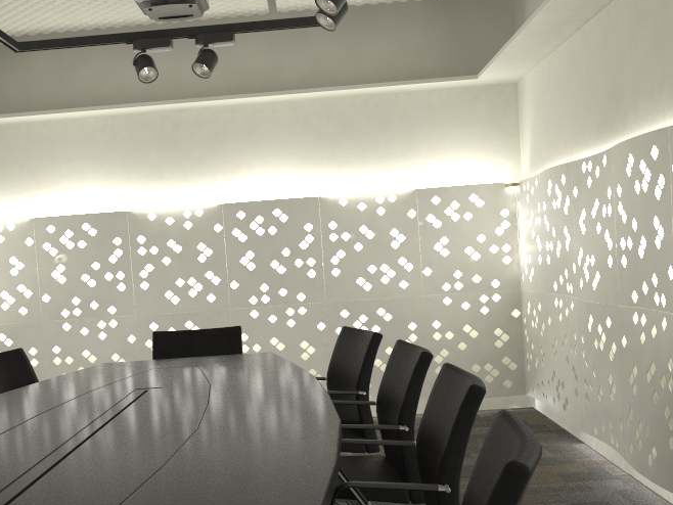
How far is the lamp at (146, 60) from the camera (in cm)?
405.9
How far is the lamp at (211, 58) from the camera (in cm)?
405.1
